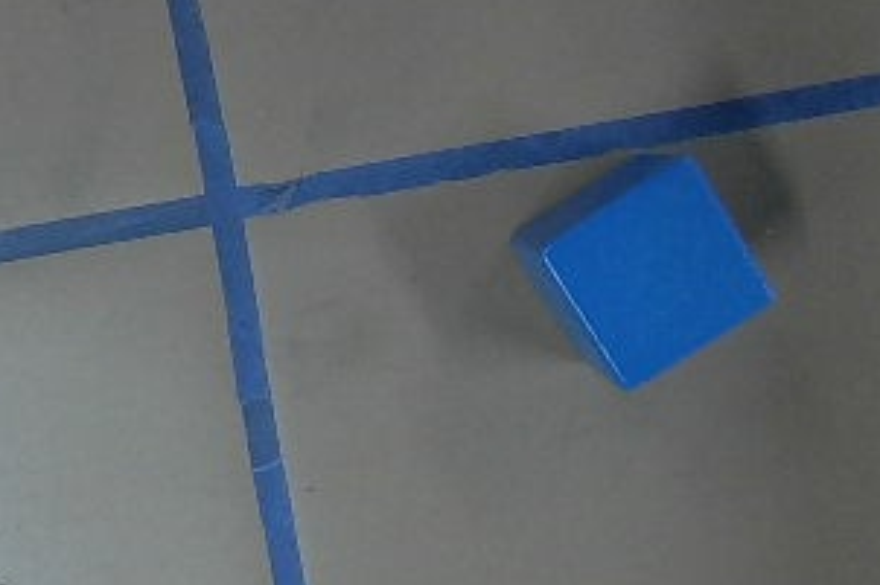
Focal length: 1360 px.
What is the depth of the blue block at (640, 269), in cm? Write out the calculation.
True span: about 5.3 cm
Opposite edges: (560, 319), (727, 217)
Span in the image = sqrt((727 - 560)^2 + (319 - 217)^2) = 196 px
Distance = focal length * true span / span in the image = 1360 * 5.3 / 196 = 36.8 cm
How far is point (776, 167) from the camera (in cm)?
42.0
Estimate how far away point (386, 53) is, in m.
0.414
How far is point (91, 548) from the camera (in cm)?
44.2
